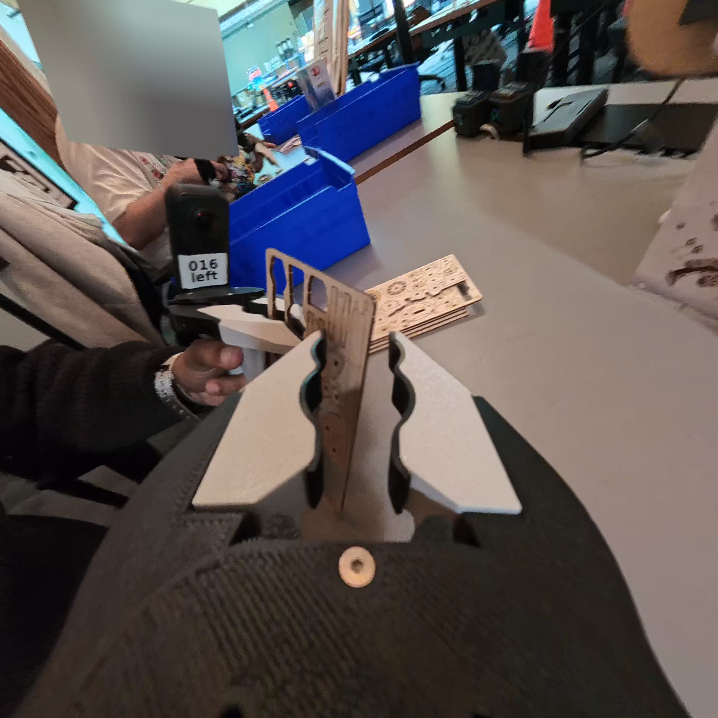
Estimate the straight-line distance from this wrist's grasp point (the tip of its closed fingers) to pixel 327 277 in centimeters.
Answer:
3.0

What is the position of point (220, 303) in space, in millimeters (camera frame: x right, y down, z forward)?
(-110, -44, 240)

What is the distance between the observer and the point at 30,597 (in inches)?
8.46

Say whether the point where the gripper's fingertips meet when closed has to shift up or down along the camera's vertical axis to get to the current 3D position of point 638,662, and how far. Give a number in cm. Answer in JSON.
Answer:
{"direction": "down", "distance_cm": 5.8}

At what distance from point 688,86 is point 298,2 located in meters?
6.342

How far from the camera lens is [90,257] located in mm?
807

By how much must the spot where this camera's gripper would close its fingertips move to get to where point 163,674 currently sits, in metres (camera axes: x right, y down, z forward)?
(-0.026, 0.056, -0.113)

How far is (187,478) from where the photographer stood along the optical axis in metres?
0.068

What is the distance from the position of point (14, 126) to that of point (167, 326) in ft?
15.453

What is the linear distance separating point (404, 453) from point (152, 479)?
5.8cm

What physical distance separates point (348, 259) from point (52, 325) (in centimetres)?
83.5

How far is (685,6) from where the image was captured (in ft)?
0.599

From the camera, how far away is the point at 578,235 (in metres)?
0.310

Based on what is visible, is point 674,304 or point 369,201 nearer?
point 674,304

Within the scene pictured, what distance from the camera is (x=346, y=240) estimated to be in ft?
1.469

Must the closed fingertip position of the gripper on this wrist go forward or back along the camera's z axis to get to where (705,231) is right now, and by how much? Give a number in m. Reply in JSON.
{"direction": "forward", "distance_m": 0.043}

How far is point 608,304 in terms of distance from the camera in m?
0.248

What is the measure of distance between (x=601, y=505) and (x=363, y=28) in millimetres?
6362

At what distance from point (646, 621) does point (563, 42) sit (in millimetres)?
2706

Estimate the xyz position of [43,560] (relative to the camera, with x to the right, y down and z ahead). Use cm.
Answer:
(-25.6, 16.3, 24.4)

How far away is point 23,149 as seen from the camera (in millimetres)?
3442

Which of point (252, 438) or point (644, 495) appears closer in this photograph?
point (252, 438)

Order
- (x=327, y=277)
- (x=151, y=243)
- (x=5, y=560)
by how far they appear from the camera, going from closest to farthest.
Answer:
(x=327, y=277)
(x=5, y=560)
(x=151, y=243)

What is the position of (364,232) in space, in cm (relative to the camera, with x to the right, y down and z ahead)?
(0.9, -18.9, 44.9)

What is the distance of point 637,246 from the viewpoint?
0.896ft

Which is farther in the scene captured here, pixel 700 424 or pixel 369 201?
pixel 369 201

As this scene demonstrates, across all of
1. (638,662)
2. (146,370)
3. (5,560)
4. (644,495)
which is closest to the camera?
(638,662)
